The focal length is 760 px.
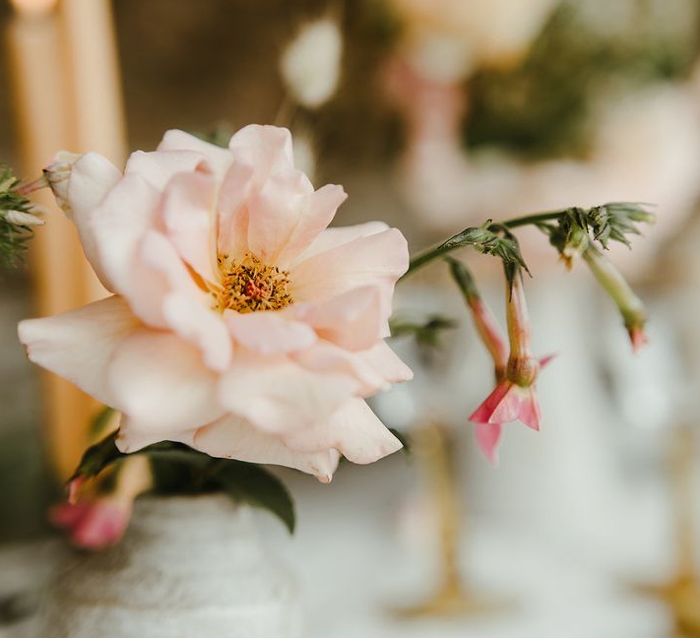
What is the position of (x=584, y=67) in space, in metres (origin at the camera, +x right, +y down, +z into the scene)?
(0.22, -0.23, 0.70)

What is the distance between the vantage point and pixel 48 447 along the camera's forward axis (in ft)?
1.76

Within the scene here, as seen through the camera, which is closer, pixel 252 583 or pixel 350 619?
pixel 252 583

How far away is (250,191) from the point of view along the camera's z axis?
0.22 m

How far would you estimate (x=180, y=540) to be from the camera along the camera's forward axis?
0.88 feet

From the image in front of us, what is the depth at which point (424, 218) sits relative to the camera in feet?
2.38

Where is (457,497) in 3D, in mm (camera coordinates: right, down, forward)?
(99, 166, 699)

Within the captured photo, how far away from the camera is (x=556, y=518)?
0.66 meters

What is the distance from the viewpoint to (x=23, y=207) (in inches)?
8.8

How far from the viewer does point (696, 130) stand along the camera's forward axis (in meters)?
0.72

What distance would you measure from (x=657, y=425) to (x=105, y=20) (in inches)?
18.4

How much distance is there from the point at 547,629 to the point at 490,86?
457mm

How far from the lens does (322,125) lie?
25.6 inches

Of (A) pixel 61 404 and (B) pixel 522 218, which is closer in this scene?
(B) pixel 522 218

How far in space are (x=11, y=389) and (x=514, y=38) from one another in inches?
19.5

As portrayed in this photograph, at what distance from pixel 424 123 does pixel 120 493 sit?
1.41ft

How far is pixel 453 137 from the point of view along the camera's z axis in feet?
2.29

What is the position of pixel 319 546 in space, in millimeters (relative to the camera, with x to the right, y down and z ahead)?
(-25, 191, 630)

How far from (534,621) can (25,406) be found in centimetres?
40

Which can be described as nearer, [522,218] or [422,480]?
[522,218]

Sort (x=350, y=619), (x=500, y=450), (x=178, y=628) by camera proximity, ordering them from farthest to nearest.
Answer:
(x=500, y=450) > (x=350, y=619) > (x=178, y=628)

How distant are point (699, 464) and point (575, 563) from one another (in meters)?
0.24

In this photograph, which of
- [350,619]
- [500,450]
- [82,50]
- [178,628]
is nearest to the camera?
[178,628]
